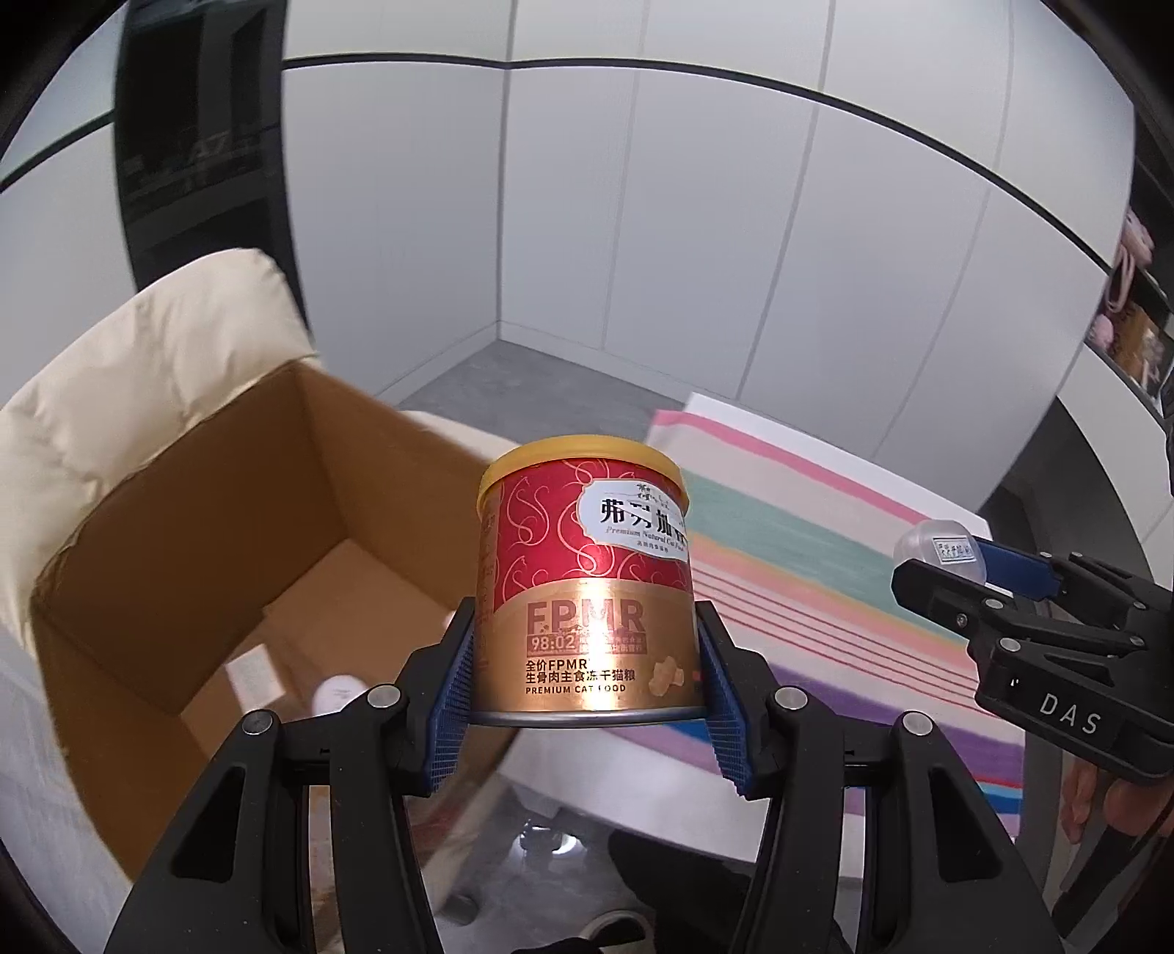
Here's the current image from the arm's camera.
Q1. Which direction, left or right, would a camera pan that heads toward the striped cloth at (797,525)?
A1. right

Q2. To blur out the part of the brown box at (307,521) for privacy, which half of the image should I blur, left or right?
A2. left

